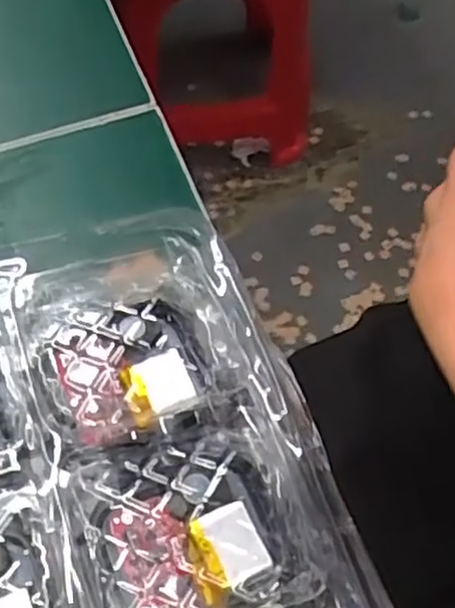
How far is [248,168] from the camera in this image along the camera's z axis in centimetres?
128.4

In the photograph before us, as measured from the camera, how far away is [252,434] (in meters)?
0.169

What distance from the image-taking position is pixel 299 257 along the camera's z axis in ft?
3.911

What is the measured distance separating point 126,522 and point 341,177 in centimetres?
119.5

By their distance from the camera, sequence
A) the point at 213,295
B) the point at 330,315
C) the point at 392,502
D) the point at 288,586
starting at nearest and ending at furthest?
the point at 288,586
the point at 213,295
the point at 392,502
the point at 330,315

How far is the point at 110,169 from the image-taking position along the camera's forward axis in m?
0.316

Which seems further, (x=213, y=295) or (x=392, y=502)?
(x=392, y=502)

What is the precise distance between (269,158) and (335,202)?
0.150 meters

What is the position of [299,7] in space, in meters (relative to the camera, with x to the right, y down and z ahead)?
(0.106, -0.452, 1.106)

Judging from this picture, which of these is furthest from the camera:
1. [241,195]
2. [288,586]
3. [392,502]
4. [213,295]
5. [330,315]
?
[241,195]

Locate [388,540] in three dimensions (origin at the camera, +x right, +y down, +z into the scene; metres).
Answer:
(0.081, 0.121, 0.359)

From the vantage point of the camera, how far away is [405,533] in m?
0.360

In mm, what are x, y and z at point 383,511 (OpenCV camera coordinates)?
(79, 107, 359)

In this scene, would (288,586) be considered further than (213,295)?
No

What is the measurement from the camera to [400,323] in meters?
0.428

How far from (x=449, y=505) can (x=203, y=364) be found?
23.5 cm

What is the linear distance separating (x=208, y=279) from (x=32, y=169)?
15.4 cm

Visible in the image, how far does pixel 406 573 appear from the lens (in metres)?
0.363

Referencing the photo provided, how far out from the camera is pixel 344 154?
4.392 ft

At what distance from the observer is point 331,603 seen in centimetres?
15.5

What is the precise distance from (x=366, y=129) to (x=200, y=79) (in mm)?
331

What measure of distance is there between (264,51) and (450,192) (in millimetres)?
1352

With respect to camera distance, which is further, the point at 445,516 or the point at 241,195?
the point at 241,195
